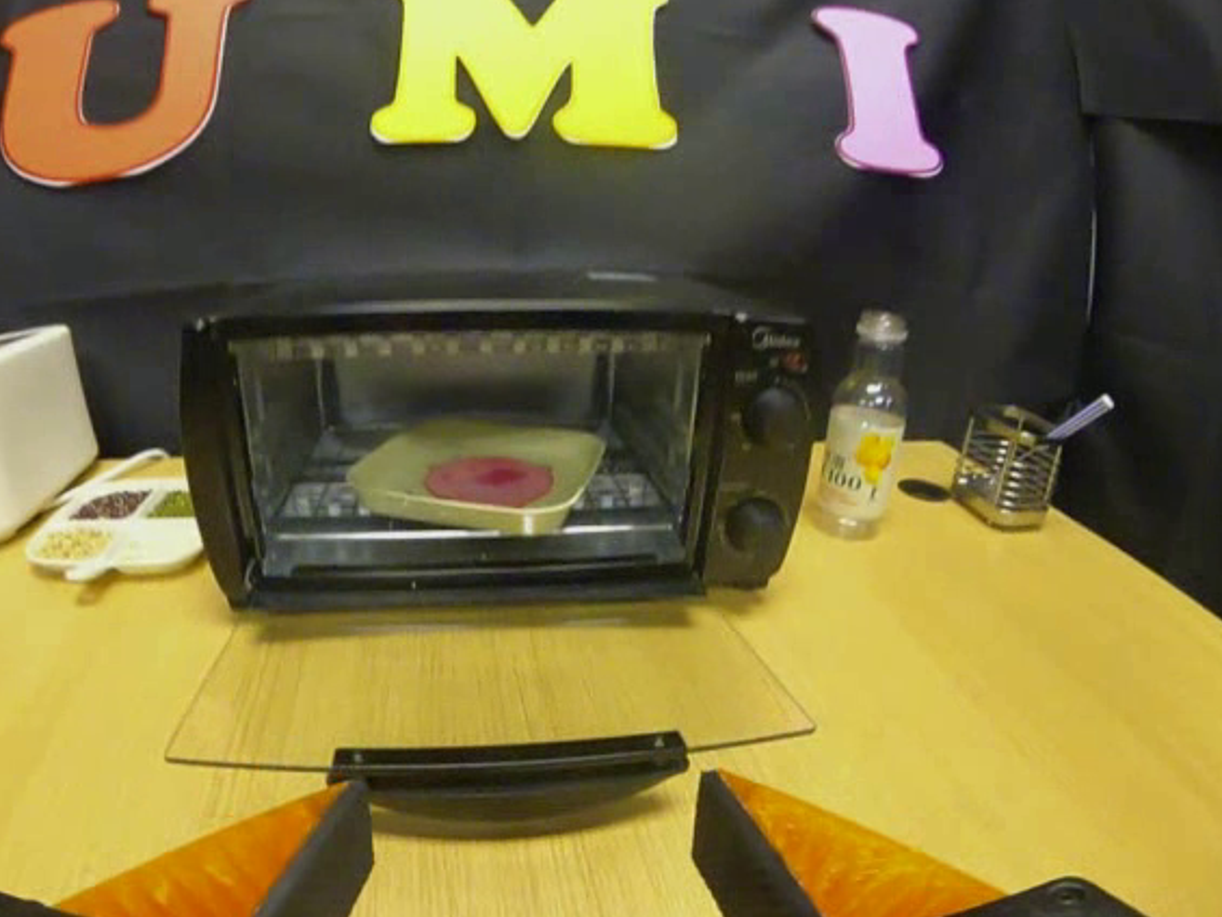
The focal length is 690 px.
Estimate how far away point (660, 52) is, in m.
0.598
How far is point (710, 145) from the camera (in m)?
0.641
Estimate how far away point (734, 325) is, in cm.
32.5
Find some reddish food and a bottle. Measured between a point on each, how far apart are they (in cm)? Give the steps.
Reddish food: at (492, 481), depth: about 41.1 cm
Bottle: at (866, 420), depth: about 43.9 cm
Offset in the image plane: about 26.1 cm
Depth offset = 43.9 - 41.1 = 2.8 cm
Distance = sqrt(offset in the image plane^2 + depth offset^2) = sqrt(26.1^2 + 2.8^2) = 26.2 cm
